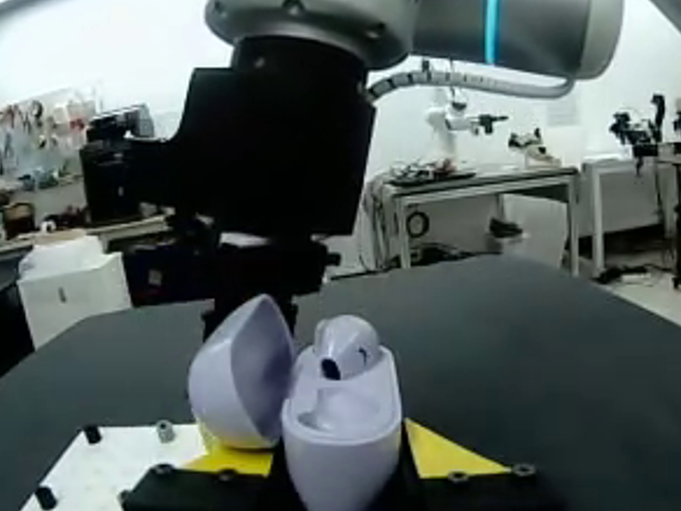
Report the depth value at the small white earbud @ (346, 346). Reply in plain English.
Close to 10.6 centimetres.
Measure the width of the small white earbud @ (346, 346) from the image. Reply in plain English.
Roughly 1.5 centimetres.
